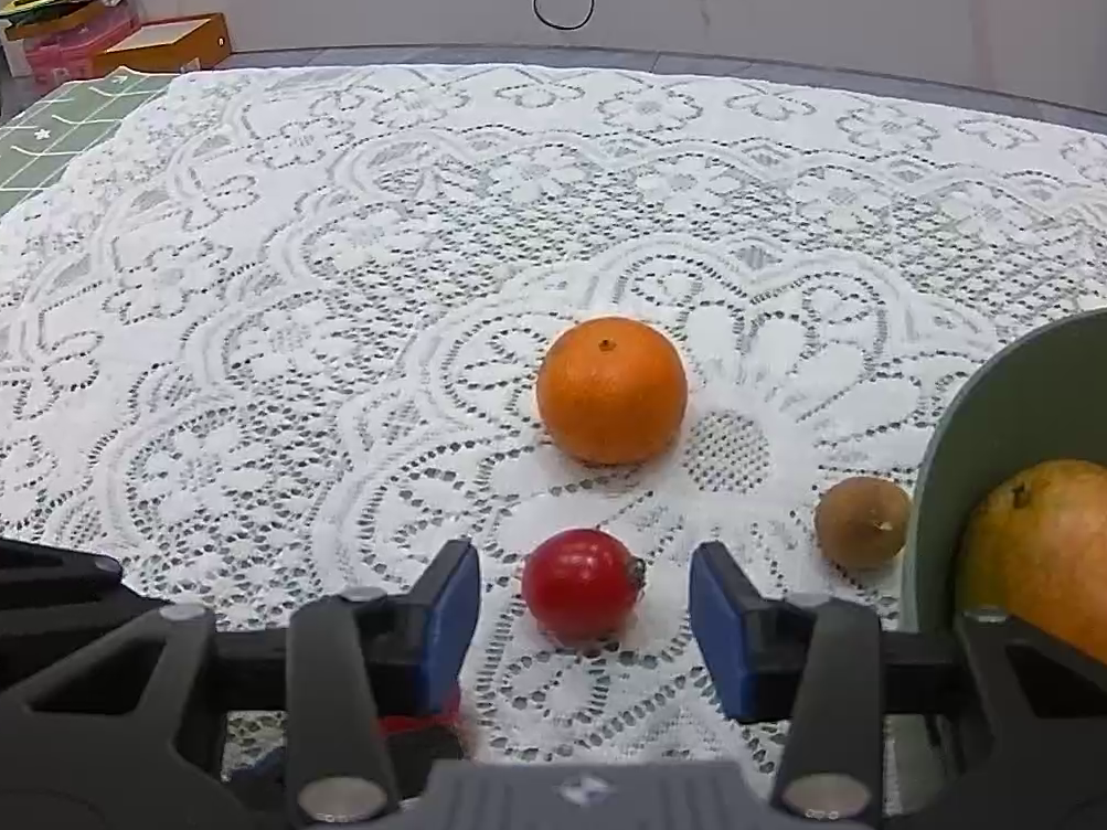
- Judging by the image, how wide do you think the orange near (x=614, y=375) is?
- I'd estimate 4.6 centimetres.
- At what distance from the camera does the brown kiwi near (x=860, y=520) appear?
- The brown kiwi near (x=860, y=520) sits about 21.6 centimetres away.
- How long would a straight line from the orange near (x=614, y=375) to the brown kiwi near (x=860, y=520) be?
- It comes to 8.3 centimetres.
